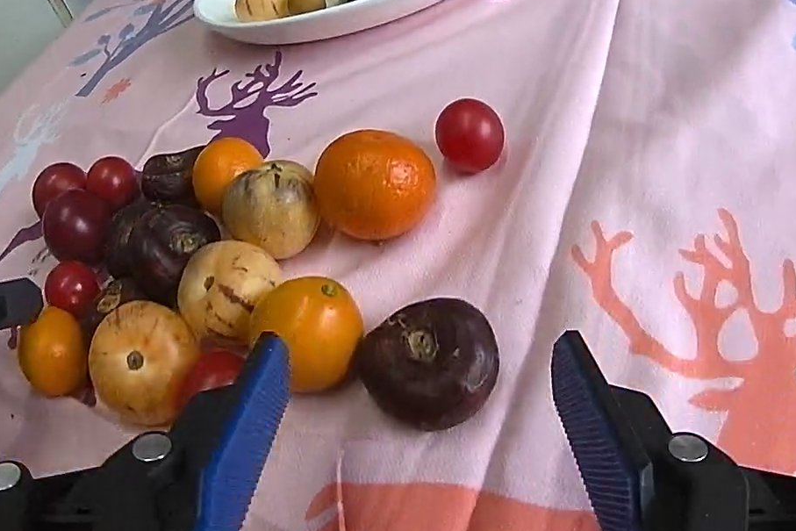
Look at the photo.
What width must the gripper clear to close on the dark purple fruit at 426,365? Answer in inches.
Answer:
About 1.6 in
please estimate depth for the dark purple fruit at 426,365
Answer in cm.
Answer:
About 15.0 cm
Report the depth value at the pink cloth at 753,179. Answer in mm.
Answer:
About 182 mm
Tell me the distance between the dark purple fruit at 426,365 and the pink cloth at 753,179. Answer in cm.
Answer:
About 14.2 cm
